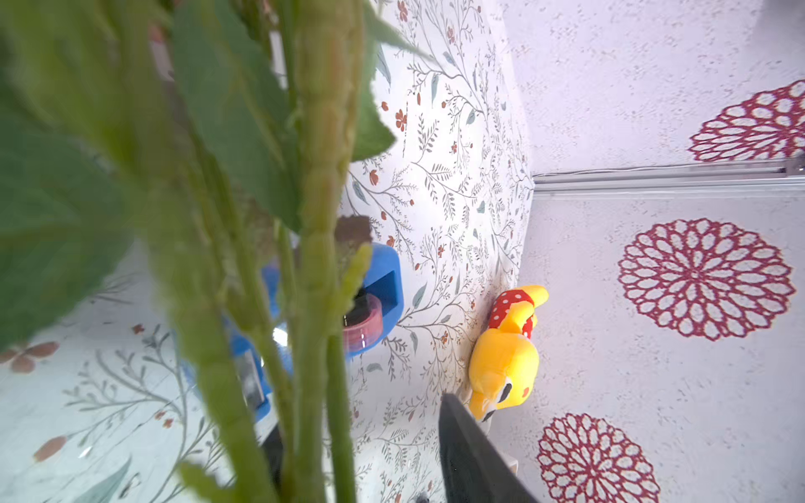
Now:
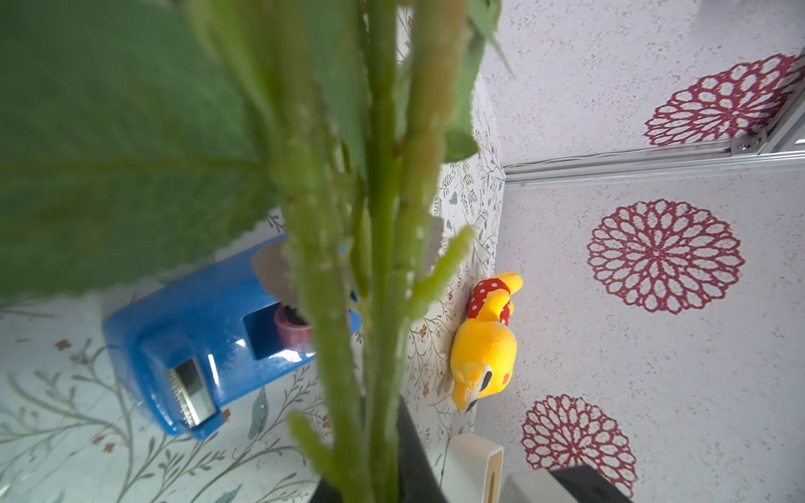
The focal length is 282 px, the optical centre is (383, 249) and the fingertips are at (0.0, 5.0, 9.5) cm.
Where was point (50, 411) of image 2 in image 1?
[125, 386]
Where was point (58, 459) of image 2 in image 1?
[129, 429]
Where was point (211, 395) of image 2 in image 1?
[260, 384]
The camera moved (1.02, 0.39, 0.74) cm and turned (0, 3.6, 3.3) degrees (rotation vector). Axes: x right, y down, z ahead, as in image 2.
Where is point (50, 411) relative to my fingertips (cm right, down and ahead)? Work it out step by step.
Same point in image 1: (125, 386)
Lens distortion: small
With the camera's turn undone = (125, 386) rotated by (0, -3.6, -3.3) degrees = (100, 411)
Parallax in x = 100 − 50 = 50 px
Pixels from centre = 100 − 383 = -283 px
Depth = (focal length × move right − pixels from centre × move ahead) / parallax = (282 × 1.02 − (-283) × 0.74) / 50 = (287.64 − (-209.42)) / 50 = 497.06 / 50 = 9.9 cm
Right of the camera ≈ -11.8 cm
Down from the camera ≈ 5.4 cm
Offset = (right, down, depth) − fingertips = (-11.8, 5.4, 9.9) − (0.0, 5.0, 9.5) = (-11.8, 0.4, 0.4) cm
Would the fingertips close on that exact spot? no
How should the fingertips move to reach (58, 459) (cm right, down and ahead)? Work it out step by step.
Same point in image 1: (129, 429)
Lens distortion: small
With the camera's turn undone = (129, 429) rotated by (0, -3.6, -3.3) degrees = (107, 456)
Parallax in x = 107 − 58 = 49 px
Pixels from centre = 107 − 383 = -276 px
Depth = (focal length × move right − pixels from centre × move ahead) / parallax = (282 × 1.02 − (-276) × 0.74) / 49 = (287.64 − (-204.24)) / 49 = 491.88 / 49 = 10.0 cm
Right of the camera ≈ -11.6 cm
Down from the camera ≈ 7.1 cm
Offset = (right, down, depth) − fingertips = (-11.6, 7.1, 10.0) − (0.0, 5.0, 9.5) = (-11.6, 2.1, 0.5) cm
Would the fingertips close on that exact spot? no
